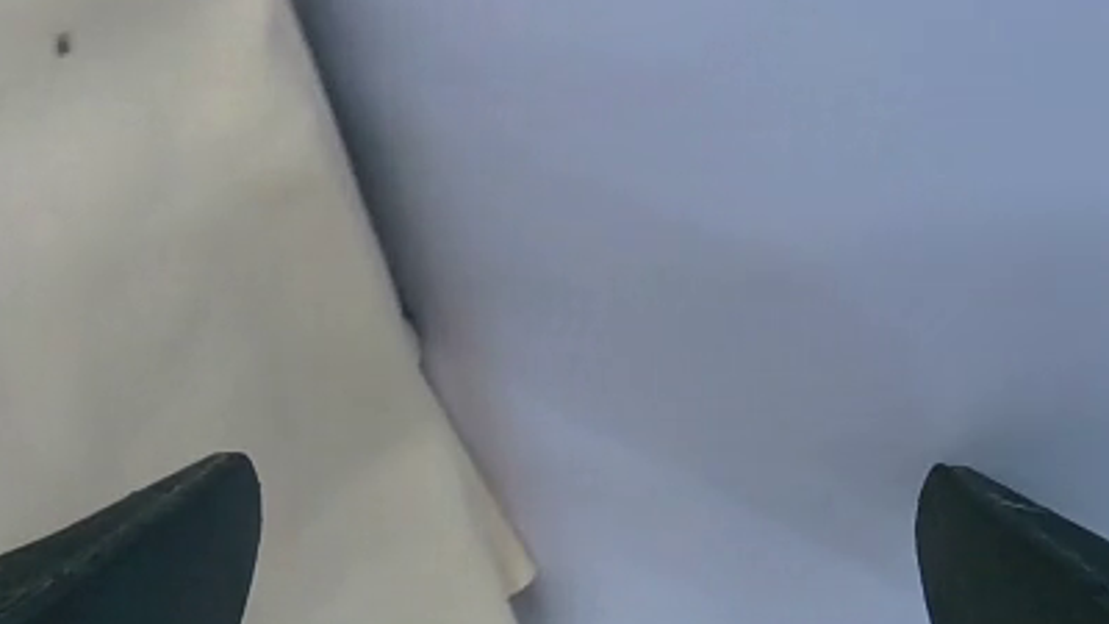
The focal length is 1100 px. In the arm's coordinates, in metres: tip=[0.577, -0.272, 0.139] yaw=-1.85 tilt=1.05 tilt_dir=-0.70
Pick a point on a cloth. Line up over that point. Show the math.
Cloth: at (54, 256)
Where the gripper would land: (387, 461)
Offset right in the picture ~ -0.060 m
Offset up in the picture ~ 0.032 m
Picture right, in the arm's axes = (cos(yaw), sin(yaw)) = (cos(-1.85), sin(-1.85)) = (-0.276, -0.961)
Picture up, in the arm's axes = (-sin(yaw), cos(yaw)) = (0.961, -0.276)
Move = offset right * picture right + offset up * picture up = -0.060 * (-0.276, -0.961) + 0.032 * (0.961, -0.276) = (0.047, 0.049) m
Goal = tip + move = (0.577, -0.272) + (0.047, 0.049) = (0.624, -0.223) m
Length of the move = sqrt(0.047**2 + 0.049**2) = 0.068 m
Already lined up (within 0.02 m)? 0.068 >= 0.02, so no
